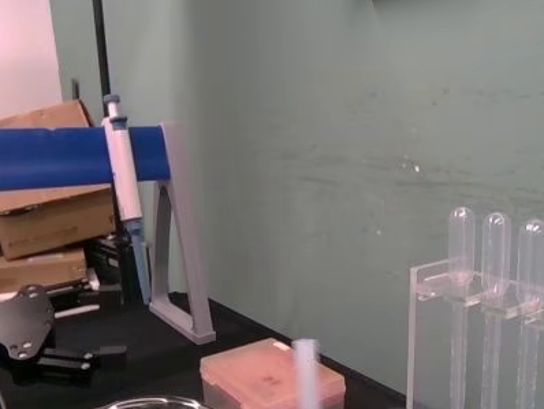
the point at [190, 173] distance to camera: 59.1 inches.
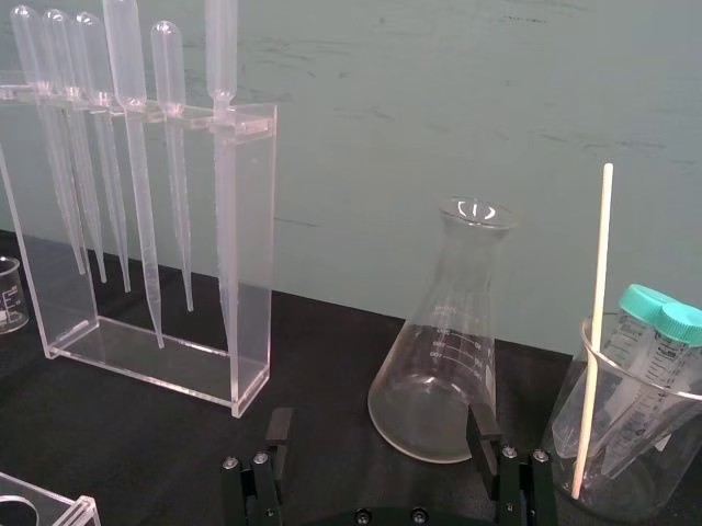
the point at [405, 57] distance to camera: 21.7 inches.
